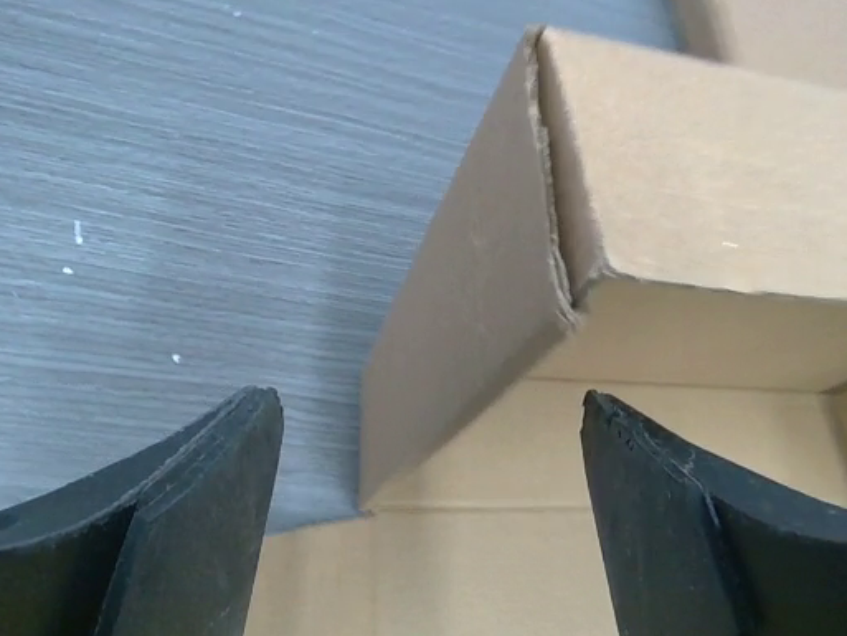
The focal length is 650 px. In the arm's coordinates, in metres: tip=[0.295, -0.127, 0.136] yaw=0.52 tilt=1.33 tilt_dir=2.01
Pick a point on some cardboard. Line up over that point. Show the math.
Cardboard: at (761, 7)
Where the gripper would land: (342, 503)
Error right in the picture ~ 0.246 m
Error up in the picture ~ 0.318 m
Picture right, in the arm's axes = (cos(yaw), sin(yaw)) = (cos(0.52), sin(0.52)) = (0.868, 0.497)
Picture up, in the arm's axes = (-sin(yaw), cos(yaw)) = (-0.497, 0.868)
Move = error right * picture right + error up * picture up = 0.246 * (0.868, 0.497) + 0.318 * (-0.497, 0.868) = (0.055, 0.398) m
Target = tip + move = (0.295, -0.127) + (0.055, 0.398) = (0.350, 0.271) m
Distance to move = sqrt(0.055**2 + 0.398**2) = 0.402 m
Lined up before moving (within 0.02 m)? 0.402 >= 0.02, so no
